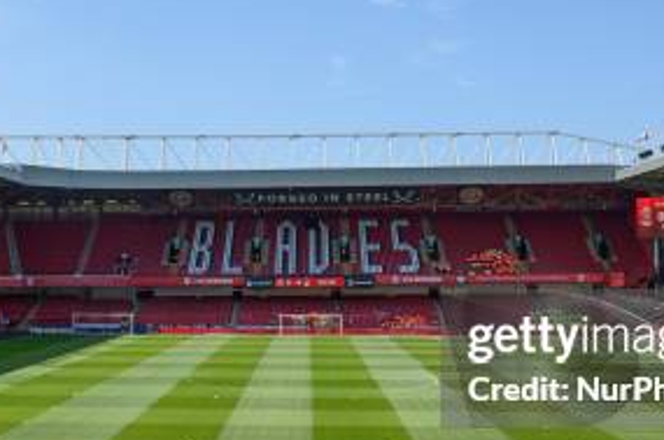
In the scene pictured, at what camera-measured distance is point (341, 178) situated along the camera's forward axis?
62170mm

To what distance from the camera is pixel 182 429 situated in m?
26.1

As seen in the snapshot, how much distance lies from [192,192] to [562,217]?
2845 centimetres

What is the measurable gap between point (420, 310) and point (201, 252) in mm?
17019

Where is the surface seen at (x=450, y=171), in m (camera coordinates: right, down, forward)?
(8.19, -3.38, 61.67)

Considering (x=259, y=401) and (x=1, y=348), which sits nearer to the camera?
(x=259, y=401)

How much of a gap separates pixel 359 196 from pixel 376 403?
1440 inches

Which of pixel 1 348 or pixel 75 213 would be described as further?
pixel 75 213

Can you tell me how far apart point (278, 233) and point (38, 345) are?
23.2 metres

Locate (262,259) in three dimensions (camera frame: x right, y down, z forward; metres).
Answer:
(-5.27, 2.98, 66.85)

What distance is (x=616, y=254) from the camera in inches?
2568

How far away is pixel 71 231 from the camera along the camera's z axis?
69465 millimetres

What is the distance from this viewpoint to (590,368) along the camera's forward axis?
20621mm

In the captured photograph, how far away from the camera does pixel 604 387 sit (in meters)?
21.3

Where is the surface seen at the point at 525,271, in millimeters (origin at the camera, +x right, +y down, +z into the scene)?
(13849, 3676, 64295)

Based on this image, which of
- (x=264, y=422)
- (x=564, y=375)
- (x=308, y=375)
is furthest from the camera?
(x=308, y=375)

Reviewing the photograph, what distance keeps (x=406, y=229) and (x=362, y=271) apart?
626 cm

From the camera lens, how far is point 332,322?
63.1 metres

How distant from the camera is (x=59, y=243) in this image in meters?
68.3

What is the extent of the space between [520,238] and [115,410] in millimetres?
43960

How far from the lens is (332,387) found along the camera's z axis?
34.9 m

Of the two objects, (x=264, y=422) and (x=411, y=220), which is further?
(x=411, y=220)

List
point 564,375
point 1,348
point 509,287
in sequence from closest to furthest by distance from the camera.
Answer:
point 564,375 → point 1,348 → point 509,287
